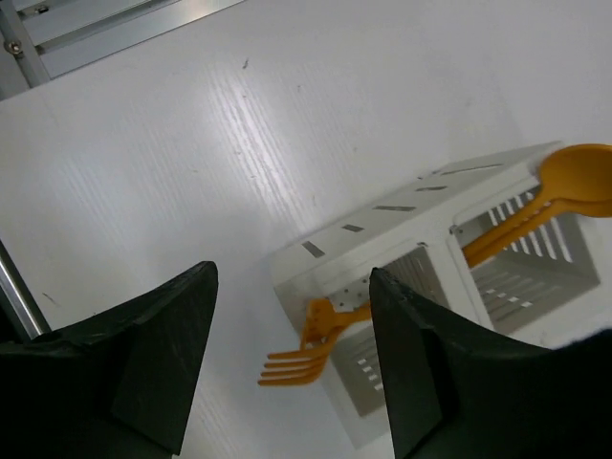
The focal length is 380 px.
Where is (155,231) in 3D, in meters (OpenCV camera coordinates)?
(-0.126, -0.001, 0.314)

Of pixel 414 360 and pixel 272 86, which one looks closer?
pixel 414 360

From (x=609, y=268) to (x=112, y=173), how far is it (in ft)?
1.177

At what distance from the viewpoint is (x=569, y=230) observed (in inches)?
9.34

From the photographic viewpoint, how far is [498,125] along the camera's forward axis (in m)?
0.347

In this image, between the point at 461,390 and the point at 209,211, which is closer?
the point at 461,390

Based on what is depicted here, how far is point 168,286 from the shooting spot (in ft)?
0.383

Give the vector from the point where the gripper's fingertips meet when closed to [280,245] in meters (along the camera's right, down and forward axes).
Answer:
(-0.016, -0.006, 0.178)

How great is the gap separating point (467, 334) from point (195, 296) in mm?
85

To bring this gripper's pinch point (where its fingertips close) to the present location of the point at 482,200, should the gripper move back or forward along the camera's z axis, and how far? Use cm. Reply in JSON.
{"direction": "forward", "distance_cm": 6.2}

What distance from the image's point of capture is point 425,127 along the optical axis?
0.338m

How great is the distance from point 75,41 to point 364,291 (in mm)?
317

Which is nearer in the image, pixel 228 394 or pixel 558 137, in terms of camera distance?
pixel 228 394

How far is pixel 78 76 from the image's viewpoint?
300mm

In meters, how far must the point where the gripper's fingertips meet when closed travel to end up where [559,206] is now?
0.174

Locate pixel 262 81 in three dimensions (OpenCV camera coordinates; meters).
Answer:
(-0.037, -0.128, 0.318)

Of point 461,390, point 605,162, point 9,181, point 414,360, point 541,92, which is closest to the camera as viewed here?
point 461,390

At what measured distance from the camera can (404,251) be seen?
209 millimetres

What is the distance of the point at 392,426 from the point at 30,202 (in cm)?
32.2

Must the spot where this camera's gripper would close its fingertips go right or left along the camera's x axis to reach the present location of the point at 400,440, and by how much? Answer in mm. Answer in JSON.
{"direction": "right", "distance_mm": 32}

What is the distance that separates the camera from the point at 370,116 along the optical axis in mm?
331

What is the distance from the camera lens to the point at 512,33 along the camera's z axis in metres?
0.344

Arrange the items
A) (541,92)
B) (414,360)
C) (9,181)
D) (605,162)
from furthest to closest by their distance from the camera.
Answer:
(541,92)
(9,181)
(605,162)
(414,360)

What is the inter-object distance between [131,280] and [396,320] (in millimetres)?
268

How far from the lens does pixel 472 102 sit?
1.124ft

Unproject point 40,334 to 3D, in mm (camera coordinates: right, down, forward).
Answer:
(-216, 82, 302)

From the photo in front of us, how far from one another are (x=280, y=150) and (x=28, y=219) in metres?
0.213
